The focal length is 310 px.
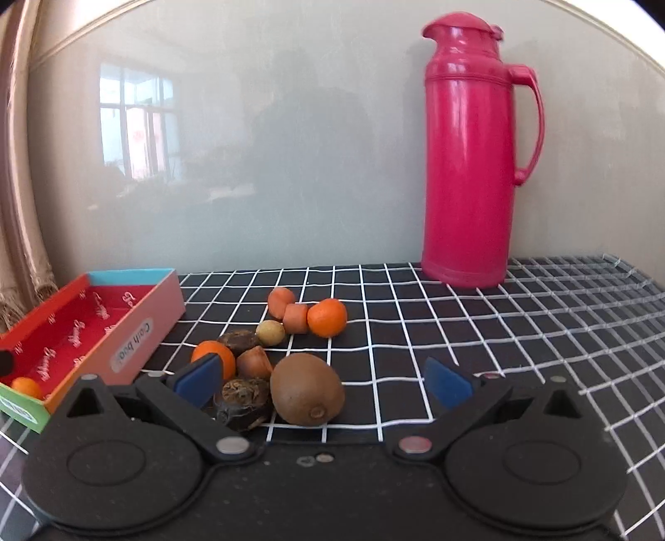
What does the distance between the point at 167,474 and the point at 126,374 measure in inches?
9.77

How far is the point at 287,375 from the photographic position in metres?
0.202

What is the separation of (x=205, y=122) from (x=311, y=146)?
180mm

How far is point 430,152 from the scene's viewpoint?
375 mm

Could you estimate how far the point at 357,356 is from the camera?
277 millimetres

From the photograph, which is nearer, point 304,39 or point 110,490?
point 110,490

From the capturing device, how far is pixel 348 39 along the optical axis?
363 millimetres

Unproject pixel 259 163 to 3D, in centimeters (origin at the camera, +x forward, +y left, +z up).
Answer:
(45.0, 10.3, 18.6)

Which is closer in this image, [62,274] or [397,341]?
[397,341]

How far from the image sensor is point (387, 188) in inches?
18.08

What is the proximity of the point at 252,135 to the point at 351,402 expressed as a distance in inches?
15.91

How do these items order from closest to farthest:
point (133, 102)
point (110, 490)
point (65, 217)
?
point (110, 490), point (133, 102), point (65, 217)

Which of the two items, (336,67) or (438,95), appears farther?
(336,67)

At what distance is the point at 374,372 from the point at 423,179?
0.328 m

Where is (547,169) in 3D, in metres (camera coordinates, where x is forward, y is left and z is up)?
(0.423, -0.398, 0.204)

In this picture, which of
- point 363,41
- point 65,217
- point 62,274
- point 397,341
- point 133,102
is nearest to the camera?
point 397,341

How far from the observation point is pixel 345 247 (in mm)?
499

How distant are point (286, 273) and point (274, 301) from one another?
12.3 cm

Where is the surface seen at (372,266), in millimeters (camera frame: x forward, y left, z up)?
(465, -71, 25)

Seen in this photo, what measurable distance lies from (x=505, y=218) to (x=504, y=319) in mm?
140

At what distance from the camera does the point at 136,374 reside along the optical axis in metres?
0.248

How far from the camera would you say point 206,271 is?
525 mm

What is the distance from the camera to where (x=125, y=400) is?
70mm
